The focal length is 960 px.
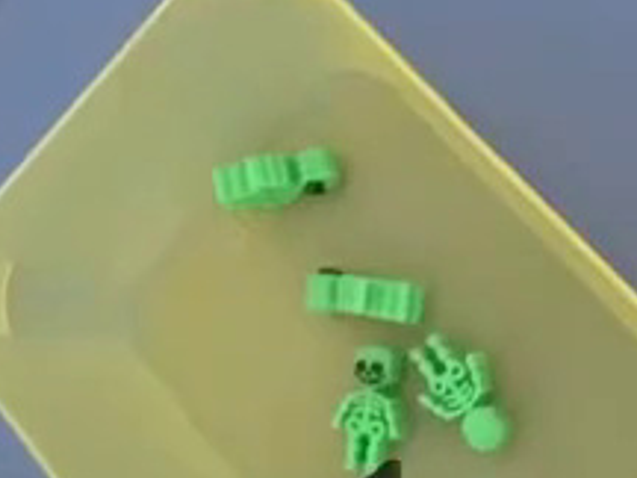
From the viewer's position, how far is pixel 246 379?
28.7cm

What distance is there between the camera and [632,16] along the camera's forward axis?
258mm

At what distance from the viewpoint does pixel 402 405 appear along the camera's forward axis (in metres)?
0.27

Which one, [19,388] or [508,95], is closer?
[19,388]

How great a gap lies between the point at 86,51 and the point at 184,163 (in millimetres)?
77

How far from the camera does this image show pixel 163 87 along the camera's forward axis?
25.1 cm

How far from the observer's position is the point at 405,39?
28.5cm

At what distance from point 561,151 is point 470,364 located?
6.5 centimetres

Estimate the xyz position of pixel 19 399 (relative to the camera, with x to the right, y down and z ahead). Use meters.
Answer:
(-0.073, 0.040, 0.245)

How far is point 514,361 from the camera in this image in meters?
0.26

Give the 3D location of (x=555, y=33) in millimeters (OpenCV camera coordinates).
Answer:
(67, -57, 266)

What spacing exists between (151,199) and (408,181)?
0.07 meters

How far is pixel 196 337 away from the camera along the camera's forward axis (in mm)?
295

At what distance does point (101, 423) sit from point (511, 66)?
149 mm

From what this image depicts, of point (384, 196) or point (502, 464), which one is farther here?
point (384, 196)

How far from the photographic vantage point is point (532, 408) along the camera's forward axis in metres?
0.25

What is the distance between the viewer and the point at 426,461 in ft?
0.86

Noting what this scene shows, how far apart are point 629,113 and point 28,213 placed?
0.524 ft

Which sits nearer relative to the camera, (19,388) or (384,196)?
(19,388)

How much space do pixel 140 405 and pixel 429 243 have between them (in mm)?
95

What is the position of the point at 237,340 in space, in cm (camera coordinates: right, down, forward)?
(-2.3, 3.1, 29.0)
